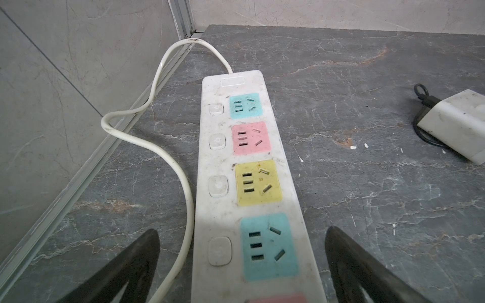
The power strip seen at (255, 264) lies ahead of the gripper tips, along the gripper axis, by 0.6 centimetres.
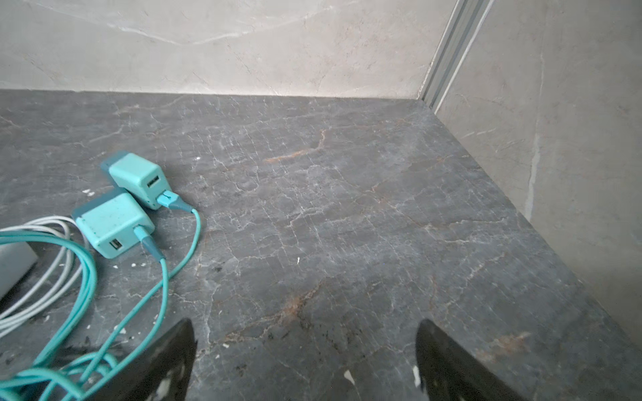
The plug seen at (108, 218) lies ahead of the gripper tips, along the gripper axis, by 9.7 centimetres.
